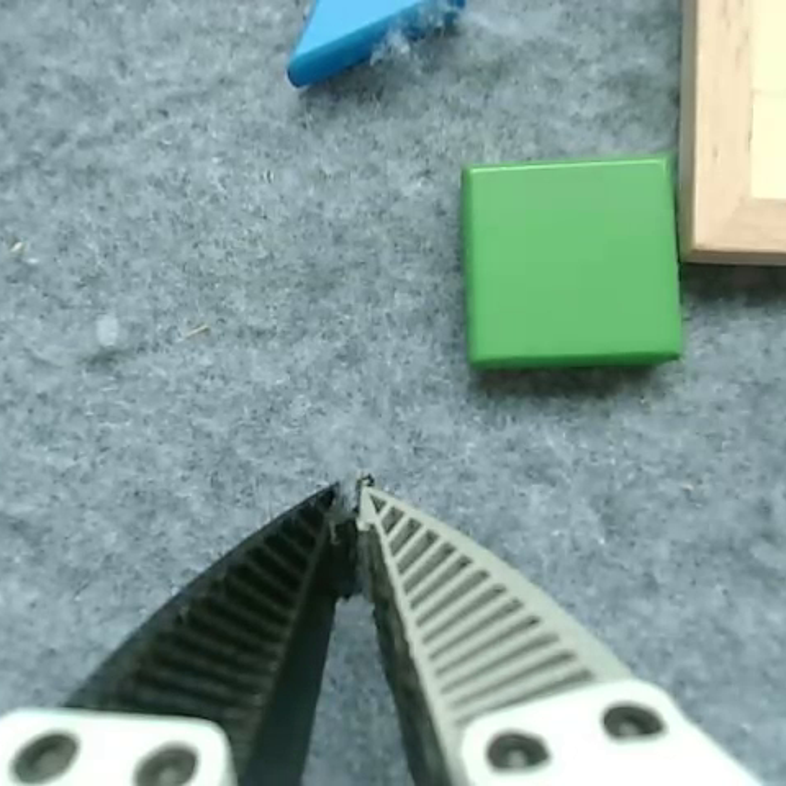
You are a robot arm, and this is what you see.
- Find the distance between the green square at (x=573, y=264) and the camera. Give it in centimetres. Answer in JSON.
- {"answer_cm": 12.4}
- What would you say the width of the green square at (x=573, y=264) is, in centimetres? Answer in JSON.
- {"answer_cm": 3.6}
